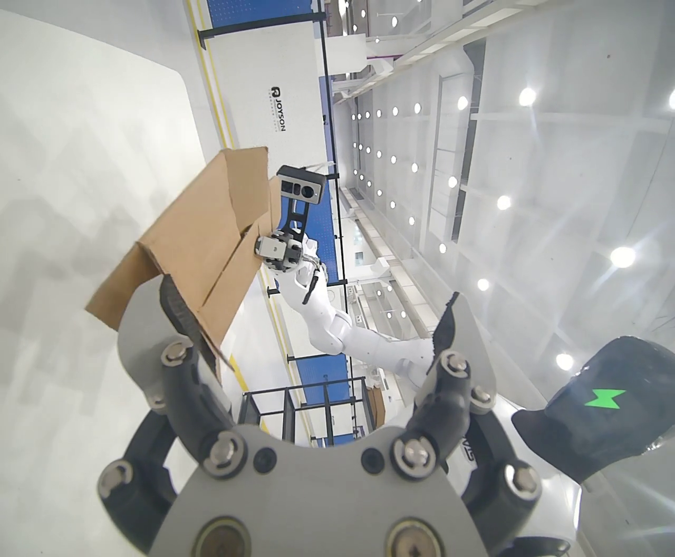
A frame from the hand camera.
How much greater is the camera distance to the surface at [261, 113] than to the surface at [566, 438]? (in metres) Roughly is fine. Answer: 2.2m.
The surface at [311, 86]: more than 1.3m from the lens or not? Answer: Yes.
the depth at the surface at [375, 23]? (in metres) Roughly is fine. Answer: 4.4m.
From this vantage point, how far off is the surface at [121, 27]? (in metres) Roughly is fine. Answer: 1.1m.
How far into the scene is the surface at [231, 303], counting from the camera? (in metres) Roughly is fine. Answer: 0.2m.
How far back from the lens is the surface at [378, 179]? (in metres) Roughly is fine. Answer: 6.7m.
